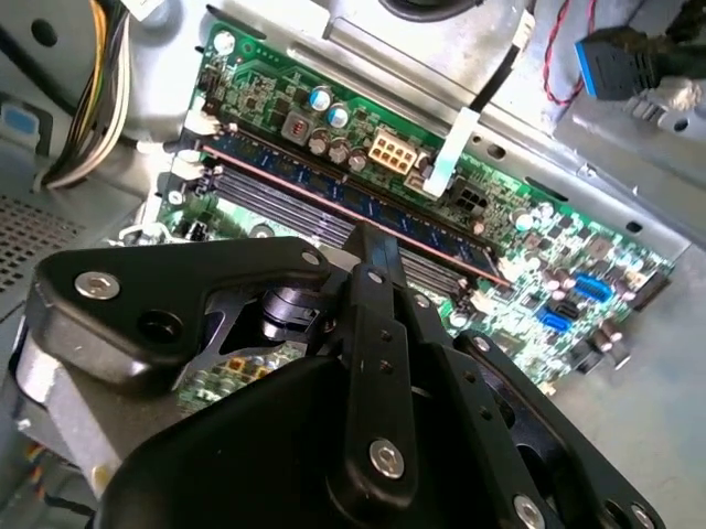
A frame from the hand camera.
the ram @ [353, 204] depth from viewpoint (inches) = 7
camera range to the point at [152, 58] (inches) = 7
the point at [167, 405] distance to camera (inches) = 3
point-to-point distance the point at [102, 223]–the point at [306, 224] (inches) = 3
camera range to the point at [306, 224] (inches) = 8
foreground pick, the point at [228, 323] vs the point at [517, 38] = point at [228, 323]
